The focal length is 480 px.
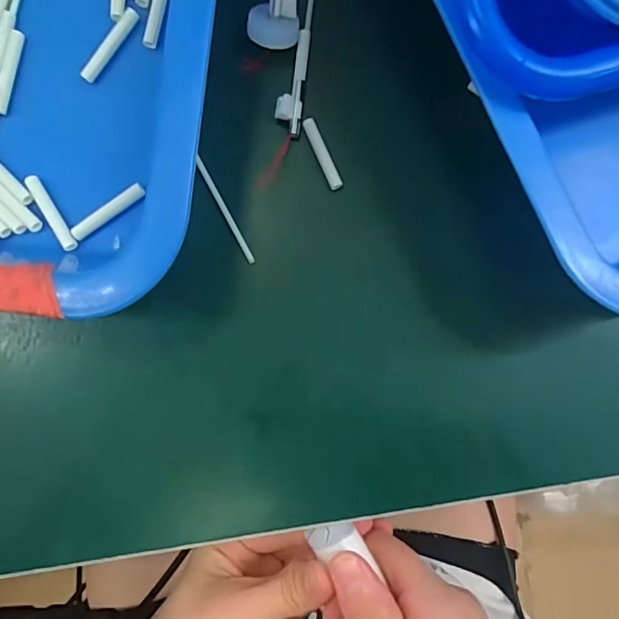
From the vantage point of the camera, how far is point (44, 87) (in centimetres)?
18.3

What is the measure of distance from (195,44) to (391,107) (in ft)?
0.288

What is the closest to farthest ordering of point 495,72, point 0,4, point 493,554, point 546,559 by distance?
point 495,72, point 0,4, point 493,554, point 546,559

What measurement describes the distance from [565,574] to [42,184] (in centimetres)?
105.0

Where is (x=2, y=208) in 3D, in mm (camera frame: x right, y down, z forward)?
(-113, -37, 177)

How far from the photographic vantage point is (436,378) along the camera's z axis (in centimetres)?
20.7

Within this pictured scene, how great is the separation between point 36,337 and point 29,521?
0.077m

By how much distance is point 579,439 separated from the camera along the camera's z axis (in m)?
0.203

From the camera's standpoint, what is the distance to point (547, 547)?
882mm

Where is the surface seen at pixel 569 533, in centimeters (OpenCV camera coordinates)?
(47.4, 40.9, 88.5)

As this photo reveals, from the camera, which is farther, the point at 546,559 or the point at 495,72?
the point at 546,559

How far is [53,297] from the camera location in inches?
5.89

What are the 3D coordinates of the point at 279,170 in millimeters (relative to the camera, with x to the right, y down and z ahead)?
(-13, -58, 205)

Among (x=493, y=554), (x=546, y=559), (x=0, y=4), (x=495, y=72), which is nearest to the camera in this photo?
(x=495, y=72)

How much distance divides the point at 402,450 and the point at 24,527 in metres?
0.160

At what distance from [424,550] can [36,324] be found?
0.340 m

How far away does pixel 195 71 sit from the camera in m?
0.149

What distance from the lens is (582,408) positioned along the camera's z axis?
20.6 centimetres

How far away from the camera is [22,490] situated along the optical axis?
202mm

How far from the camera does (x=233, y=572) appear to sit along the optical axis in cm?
22.5

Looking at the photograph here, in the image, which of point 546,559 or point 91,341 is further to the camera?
point 546,559

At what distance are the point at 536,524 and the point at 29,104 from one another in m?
0.995

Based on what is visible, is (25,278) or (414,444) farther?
(414,444)
